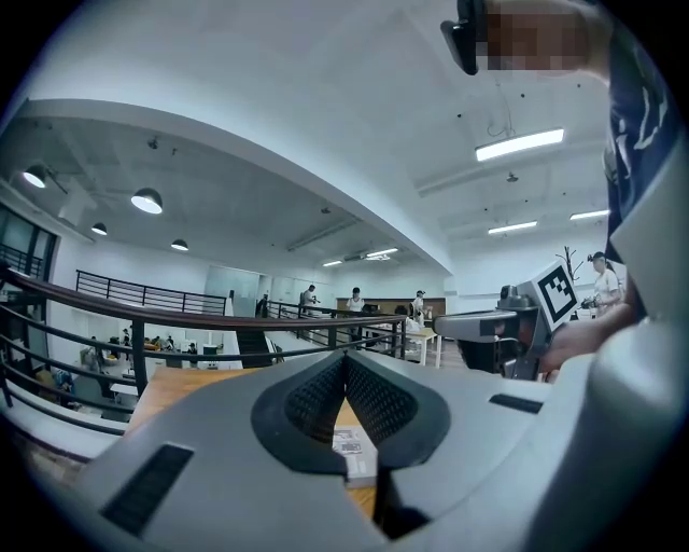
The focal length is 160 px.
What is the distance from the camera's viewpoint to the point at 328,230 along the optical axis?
4.88m

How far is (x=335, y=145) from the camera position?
58.51 inches

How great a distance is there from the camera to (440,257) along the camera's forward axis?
3665 mm

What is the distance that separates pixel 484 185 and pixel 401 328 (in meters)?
3.51

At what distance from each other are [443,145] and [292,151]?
2681 mm

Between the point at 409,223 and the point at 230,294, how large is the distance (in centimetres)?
619.1

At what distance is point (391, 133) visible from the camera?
210.3cm

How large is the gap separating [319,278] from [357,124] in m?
5.06

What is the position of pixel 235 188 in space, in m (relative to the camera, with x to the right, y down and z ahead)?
(-2.495, -1.956, 3.131)

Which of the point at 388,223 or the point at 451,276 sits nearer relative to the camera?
the point at 388,223

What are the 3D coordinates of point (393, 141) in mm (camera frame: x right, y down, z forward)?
(851, -2203, 2251)

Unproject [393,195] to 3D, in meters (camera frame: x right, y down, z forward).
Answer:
(0.752, -1.145, 2.242)

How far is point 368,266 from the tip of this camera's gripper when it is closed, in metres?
6.34

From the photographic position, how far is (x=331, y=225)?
4.88 metres

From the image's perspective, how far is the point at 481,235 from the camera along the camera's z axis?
429.4 cm

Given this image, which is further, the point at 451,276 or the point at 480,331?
the point at 451,276

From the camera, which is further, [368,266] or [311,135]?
[368,266]

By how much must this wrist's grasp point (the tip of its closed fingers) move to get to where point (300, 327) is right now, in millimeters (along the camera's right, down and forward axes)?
(-291, 315, 938)

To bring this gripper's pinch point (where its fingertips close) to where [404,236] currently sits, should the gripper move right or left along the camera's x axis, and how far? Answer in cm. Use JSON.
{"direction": "right", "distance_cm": 90.8}

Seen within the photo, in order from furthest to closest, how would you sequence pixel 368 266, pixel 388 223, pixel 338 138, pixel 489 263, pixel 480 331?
pixel 368 266 > pixel 489 263 > pixel 388 223 > pixel 338 138 > pixel 480 331

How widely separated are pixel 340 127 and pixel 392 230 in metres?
1.48

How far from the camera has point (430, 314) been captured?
4.98 metres

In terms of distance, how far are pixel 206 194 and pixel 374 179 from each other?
4127 millimetres

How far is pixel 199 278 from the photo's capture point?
14.708 ft

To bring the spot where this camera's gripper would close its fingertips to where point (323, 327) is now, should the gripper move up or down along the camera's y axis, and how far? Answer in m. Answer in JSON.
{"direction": "down", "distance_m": 0.355}

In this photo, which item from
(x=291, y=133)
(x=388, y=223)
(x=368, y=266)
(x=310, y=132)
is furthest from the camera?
(x=368, y=266)

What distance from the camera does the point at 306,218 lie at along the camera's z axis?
4486 mm
